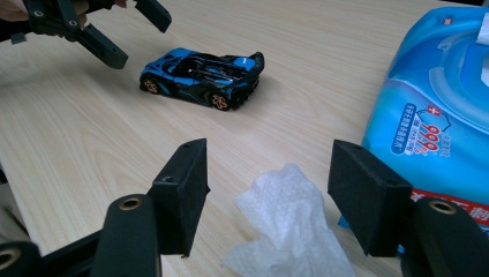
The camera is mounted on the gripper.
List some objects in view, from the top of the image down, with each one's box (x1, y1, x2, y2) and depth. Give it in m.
blue wet wipes package: [362, 7, 489, 232]; 0.138 m
blue toy car: [140, 48, 264, 111]; 0.245 m
white tissue: [224, 164, 354, 277]; 0.158 m

